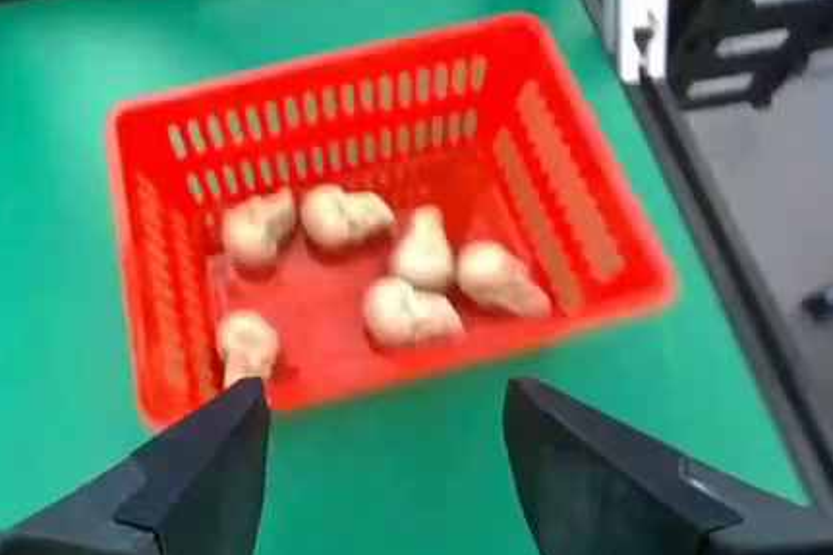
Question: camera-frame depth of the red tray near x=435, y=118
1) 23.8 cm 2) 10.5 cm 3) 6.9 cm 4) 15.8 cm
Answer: 1)

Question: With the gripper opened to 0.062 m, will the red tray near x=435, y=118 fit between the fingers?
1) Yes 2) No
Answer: 2)

